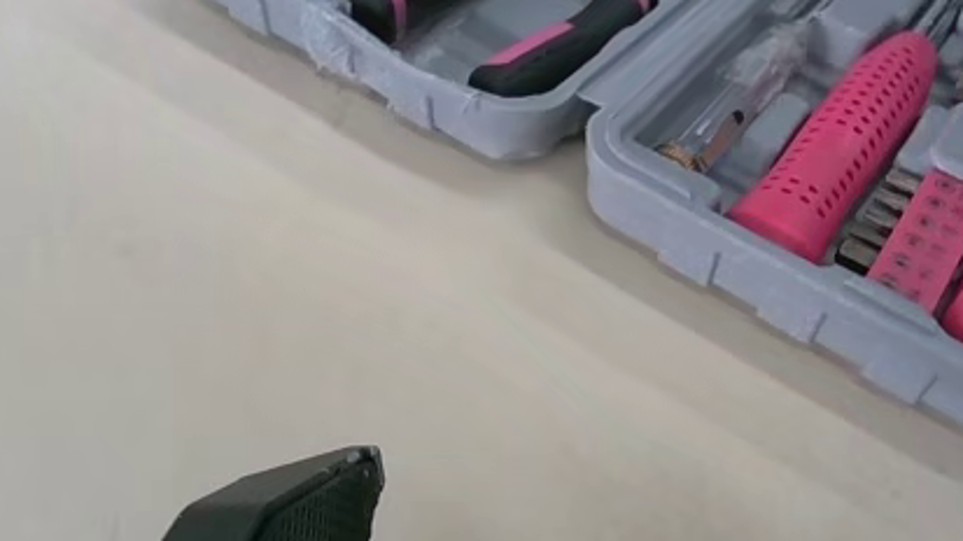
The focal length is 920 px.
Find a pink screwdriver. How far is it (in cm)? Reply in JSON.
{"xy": [798, 206], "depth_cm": 19.8}
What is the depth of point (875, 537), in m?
0.176
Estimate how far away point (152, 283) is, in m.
0.186
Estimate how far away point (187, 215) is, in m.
0.196
